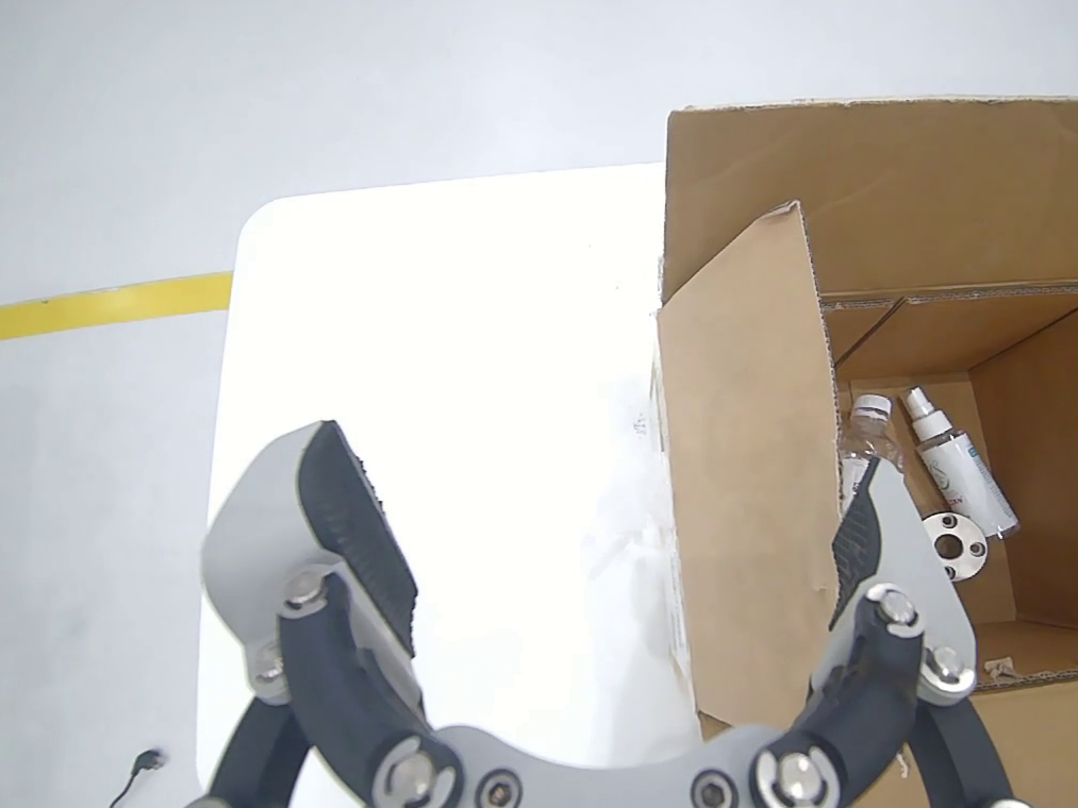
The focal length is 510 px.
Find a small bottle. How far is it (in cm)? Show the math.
Pixel: (964, 481)
Endpoints: (911, 389), (997, 537)
Size in pixels = sqrt((997 - 911)**2 + (537 - 389)**2) = 171 px
True size ~ 13.8 cm
Depth = focal length * true size / size in pixels = 510 * 13.8 / 171 = 41.2 cm
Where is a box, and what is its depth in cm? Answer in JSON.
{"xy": [950, 247], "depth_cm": 28.3}
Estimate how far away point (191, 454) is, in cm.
110.8
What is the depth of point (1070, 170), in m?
0.240
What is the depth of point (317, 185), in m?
1.225
